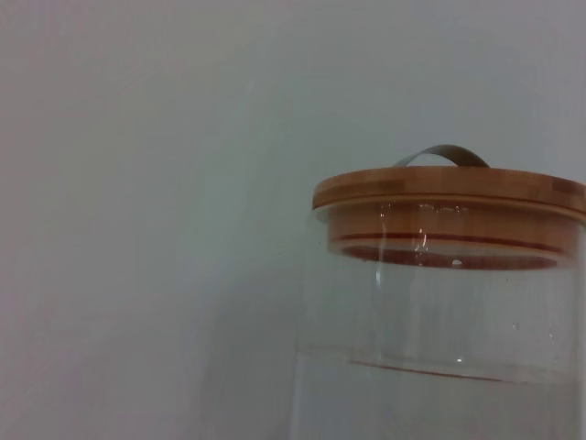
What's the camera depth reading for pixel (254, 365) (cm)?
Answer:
About 39.3 centimetres.
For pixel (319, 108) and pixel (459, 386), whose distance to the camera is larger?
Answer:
Pixel (319, 108).
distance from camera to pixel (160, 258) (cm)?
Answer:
About 39.7 centimetres.
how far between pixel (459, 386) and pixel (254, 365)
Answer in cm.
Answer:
About 17.6 centimetres.
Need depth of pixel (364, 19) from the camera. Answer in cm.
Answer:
About 44.8 centimetres.
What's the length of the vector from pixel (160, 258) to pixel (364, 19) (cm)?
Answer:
About 24.7 centimetres.
